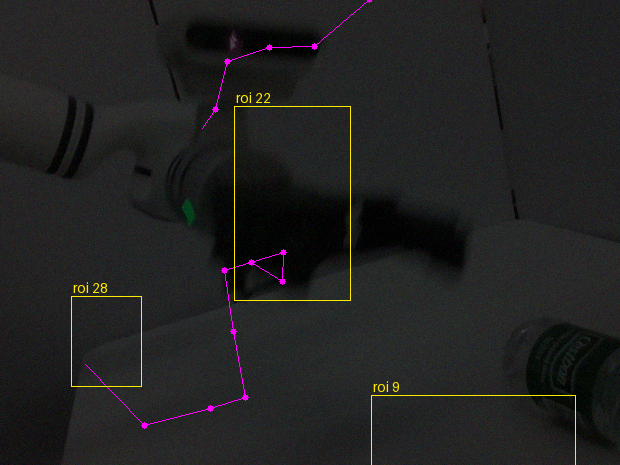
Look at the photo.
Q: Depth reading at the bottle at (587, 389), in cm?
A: Approx. 40.4 centimetres
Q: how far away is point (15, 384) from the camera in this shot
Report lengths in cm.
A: Approx. 82.4 centimetres
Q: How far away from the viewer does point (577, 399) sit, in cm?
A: Approx. 41.0 centimetres
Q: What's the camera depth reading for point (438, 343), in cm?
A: Approx. 61.5 centimetres
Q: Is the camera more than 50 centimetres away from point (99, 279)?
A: Yes
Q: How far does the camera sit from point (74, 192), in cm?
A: Approx. 79.8 centimetres
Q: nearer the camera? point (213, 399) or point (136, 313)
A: Point (213, 399)
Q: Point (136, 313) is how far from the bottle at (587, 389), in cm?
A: Approx. 57.8 centimetres
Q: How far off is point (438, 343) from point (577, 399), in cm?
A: Approx. 20.9 centimetres
